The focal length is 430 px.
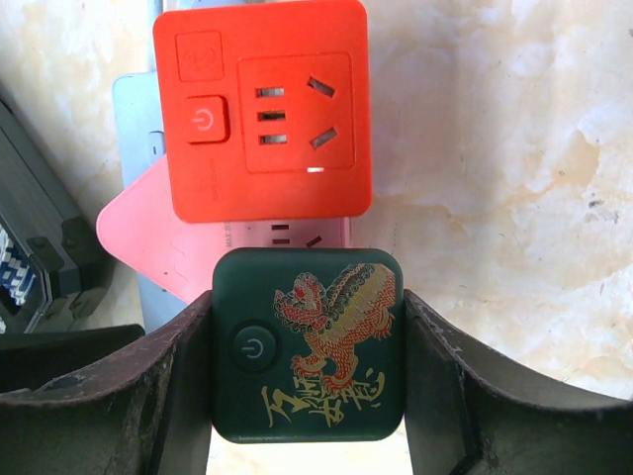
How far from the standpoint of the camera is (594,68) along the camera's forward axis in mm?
155

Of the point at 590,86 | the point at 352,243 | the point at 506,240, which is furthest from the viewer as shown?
the point at 352,243

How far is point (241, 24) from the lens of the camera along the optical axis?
11.6cm

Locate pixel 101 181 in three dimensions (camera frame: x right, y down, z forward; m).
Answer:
(-0.145, -0.038, 0.290)

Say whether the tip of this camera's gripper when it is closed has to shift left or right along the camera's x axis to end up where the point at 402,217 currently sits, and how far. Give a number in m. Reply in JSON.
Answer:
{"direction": "right", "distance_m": 0.041}

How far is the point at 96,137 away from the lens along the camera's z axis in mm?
284

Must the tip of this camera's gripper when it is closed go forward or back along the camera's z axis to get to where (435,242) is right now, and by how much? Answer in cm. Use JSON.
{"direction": "forward", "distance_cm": 4.5}

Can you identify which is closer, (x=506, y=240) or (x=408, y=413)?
(x=408, y=413)

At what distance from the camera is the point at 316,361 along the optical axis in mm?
118

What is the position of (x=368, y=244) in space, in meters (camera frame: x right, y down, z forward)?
(0.025, 0.004, 0.210)

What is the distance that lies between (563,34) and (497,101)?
0.104 ft

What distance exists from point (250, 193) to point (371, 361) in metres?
0.058

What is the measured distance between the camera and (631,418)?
0.038 metres

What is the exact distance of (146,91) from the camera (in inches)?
8.30

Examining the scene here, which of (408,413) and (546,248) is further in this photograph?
(546,248)

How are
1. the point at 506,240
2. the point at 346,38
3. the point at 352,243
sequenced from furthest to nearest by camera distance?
the point at 352,243
the point at 506,240
the point at 346,38

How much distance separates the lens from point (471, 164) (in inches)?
7.13

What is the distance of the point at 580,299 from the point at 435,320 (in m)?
0.096

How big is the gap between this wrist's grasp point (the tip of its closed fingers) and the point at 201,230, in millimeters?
67

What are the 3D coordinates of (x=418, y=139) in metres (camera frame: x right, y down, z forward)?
(0.045, -0.044, 0.189)

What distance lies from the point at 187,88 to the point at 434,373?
0.097m

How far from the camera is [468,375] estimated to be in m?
0.077

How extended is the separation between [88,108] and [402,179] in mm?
216

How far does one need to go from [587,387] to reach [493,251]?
0.225 ft

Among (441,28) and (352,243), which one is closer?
(441,28)

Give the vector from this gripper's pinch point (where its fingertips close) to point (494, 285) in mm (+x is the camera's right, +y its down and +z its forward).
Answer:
(79, 0, 37)

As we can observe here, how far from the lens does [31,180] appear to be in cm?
27.8
